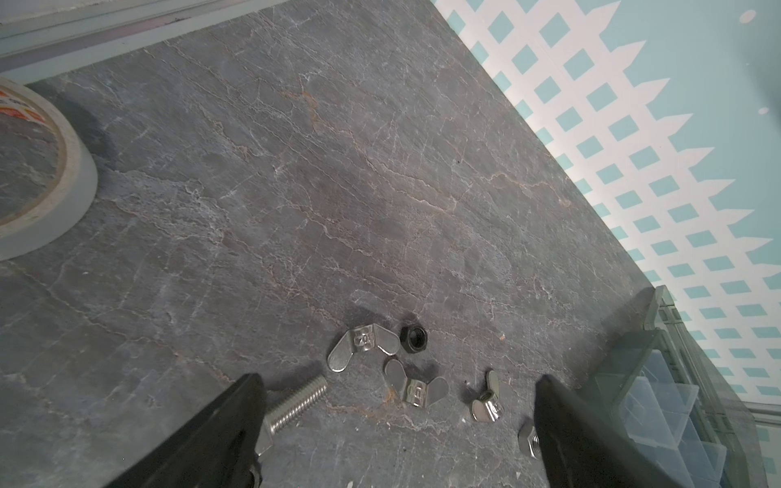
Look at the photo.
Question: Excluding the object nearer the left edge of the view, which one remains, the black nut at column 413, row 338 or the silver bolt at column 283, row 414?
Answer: the black nut

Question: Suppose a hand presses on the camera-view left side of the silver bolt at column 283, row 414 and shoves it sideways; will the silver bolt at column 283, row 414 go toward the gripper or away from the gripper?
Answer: toward the gripper

